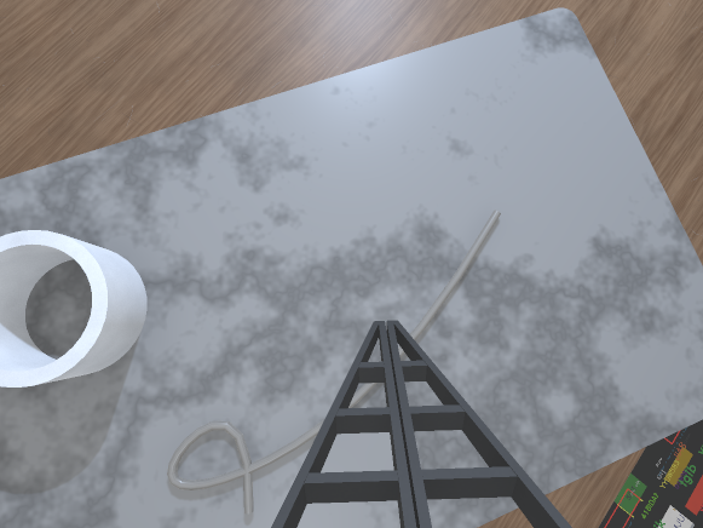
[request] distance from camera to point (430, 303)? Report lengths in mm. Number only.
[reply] 282
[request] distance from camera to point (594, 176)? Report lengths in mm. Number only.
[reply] 307
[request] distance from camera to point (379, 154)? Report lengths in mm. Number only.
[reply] 299
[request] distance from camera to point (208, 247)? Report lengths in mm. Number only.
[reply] 279
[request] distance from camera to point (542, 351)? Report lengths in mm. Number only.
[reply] 281
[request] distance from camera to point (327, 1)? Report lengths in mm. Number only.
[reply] 320
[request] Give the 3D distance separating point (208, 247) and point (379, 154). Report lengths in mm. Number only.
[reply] 155
